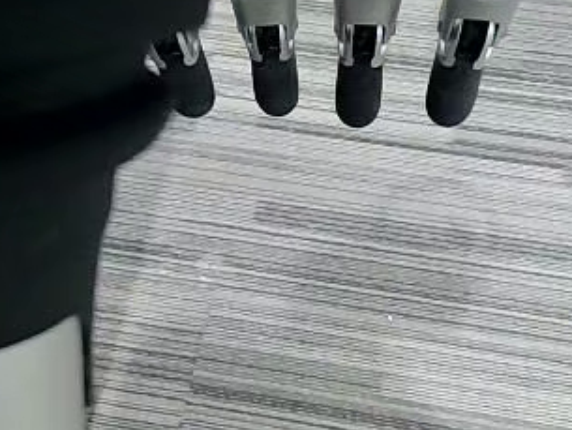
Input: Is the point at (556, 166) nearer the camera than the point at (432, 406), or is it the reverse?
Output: The point at (432, 406) is nearer.
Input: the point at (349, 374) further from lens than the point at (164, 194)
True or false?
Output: False
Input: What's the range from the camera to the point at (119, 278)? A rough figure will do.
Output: It's about 629 mm away.
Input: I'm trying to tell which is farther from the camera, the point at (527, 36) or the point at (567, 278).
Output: The farther one is the point at (527, 36).
